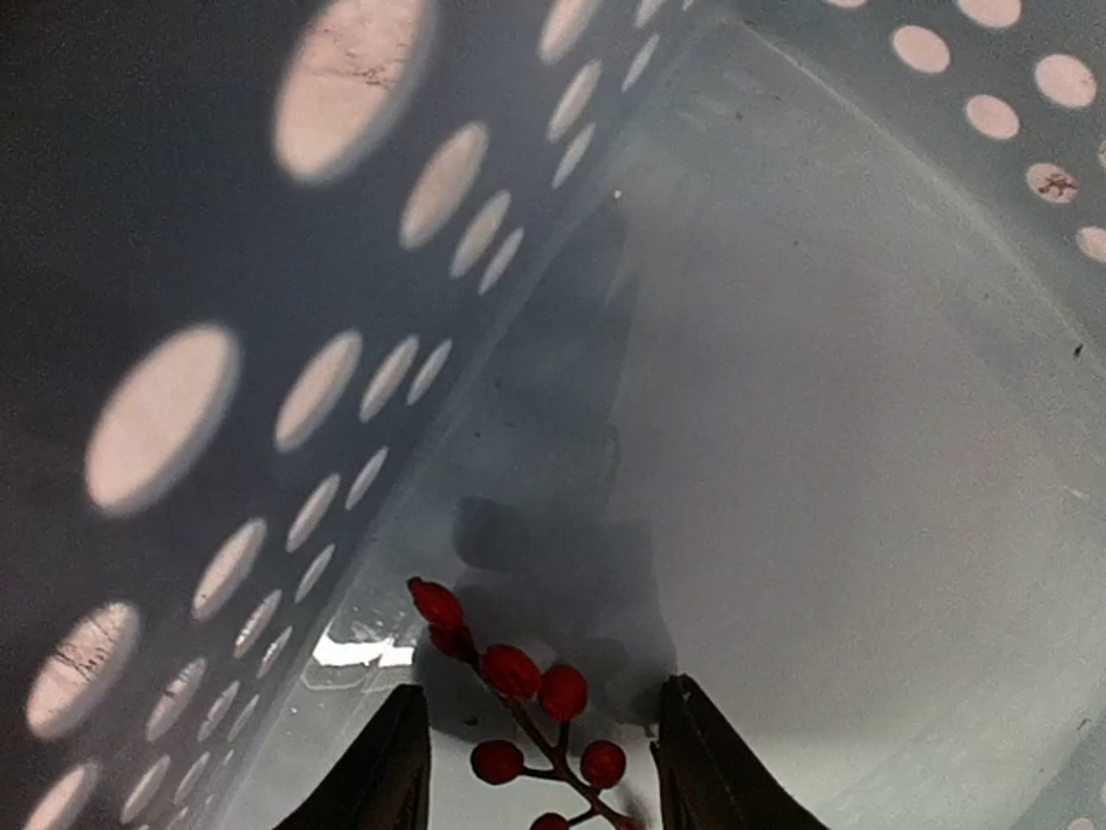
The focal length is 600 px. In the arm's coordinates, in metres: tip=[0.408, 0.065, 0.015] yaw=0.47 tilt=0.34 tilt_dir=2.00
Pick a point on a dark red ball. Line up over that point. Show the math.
Dark red ball: at (496, 761)
Spot straight below the gripper: (545, 711)
Offset right in the picture ~ -0.009 m
Offset up in the picture ~ -0.012 m
Picture right, in the arm's axes = (cos(yaw), sin(yaw)) = (cos(0.47), sin(0.47)) = (0.892, 0.453)
Picture up, in the arm's axes = (-sin(yaw), cos(yaw)) = (-0.453, 0.892)
Move = offset right * picture right + offset up * picture up = -0.009 * (0.892, 0.453) + (-0.012) * (-0.453, 0.892) = (-0.003, -0.015) m
New position = tip + move = (0.408, 0.065) + (-0.003, -0.015) = (0.405, 0.050) m
Distance to move = sqrt((-0.003)**2 + (-0.015)**2) = 0.015 m
Already lined up (within 0.02 m)? 0.015 < 0.02, so yes
